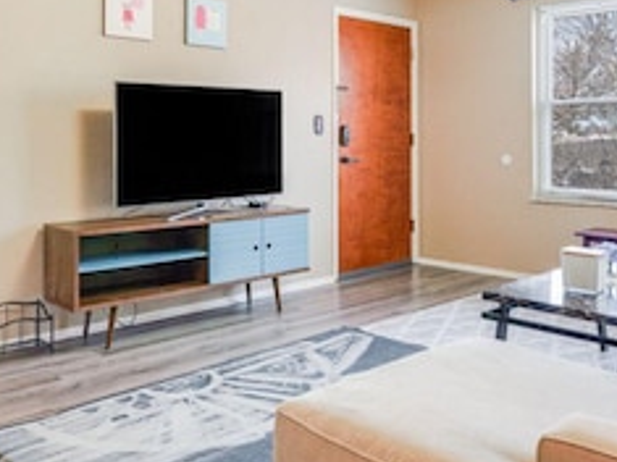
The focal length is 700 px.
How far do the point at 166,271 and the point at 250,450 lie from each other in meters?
1.83

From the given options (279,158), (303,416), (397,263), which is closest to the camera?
(303,416)

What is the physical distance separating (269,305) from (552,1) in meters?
3.00

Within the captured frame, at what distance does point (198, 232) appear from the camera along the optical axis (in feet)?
14.3

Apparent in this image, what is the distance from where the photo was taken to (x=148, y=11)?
13.4 feet

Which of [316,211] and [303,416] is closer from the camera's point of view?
[303,416]

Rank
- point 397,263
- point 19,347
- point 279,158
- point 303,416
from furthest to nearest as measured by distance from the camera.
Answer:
1. point 397,263
2. point 279,158
3. point 19,347
4. point 303,416

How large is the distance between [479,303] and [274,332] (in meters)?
1.44

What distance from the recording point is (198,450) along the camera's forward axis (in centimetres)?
266

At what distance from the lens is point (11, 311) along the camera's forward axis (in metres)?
3.81

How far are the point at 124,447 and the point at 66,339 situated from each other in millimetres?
1439

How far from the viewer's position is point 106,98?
13.2 feet

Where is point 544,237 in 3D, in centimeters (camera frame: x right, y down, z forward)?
(174, 1, 526)

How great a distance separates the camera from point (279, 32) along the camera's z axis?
15.7ft

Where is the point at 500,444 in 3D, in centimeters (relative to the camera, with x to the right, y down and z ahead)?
(40, 44, 159)

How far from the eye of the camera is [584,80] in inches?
196

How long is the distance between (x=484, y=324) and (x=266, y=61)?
220 cm

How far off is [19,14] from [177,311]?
197 cm

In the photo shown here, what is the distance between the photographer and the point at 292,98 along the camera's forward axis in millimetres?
4949

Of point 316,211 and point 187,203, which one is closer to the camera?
point 187,203

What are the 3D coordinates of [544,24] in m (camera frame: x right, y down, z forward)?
(1.78, -1.57, 5.10)

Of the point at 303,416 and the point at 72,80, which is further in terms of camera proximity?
the point at 72,80

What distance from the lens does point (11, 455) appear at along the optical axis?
8.63 ft
